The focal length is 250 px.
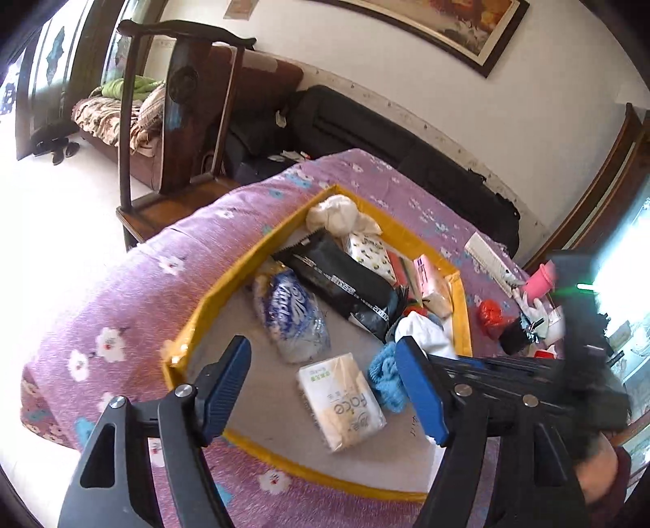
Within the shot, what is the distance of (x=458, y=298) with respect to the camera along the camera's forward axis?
0.303 meters

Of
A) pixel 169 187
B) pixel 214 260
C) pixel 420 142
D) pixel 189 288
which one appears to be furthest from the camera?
pixel 420 142

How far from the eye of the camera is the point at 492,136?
1.272 m

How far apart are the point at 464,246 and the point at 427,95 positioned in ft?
4.614

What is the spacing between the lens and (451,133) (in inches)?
54.74

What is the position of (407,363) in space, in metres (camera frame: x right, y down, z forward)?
(0.036, 0.039, 0.099)

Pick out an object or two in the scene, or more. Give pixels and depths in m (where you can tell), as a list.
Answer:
- yellow-rimmed tray [195,313]
- black pack [345,284]: 0.224 m
- blue-printed bag [291,315]: 0.177 m
- tissue pack [343,400]: 0.155 m
- wooden chair [179,122]: 0.507 m
- blue knitted cloth [386,376]: 0.168 m

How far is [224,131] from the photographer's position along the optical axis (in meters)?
0.684

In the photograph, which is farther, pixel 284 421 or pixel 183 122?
pixel 183 122

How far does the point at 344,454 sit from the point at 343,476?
0.018m

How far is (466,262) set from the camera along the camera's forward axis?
19.71 inches

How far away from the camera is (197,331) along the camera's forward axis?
0.126 metres

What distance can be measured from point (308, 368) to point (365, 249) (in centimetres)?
15.8

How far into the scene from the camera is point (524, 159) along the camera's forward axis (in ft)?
4.103

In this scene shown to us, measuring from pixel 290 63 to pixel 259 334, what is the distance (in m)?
1.843

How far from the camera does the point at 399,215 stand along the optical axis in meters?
0.482

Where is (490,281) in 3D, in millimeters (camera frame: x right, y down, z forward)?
(403, 21, 508)

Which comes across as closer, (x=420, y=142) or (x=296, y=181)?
(x=296, y=181)
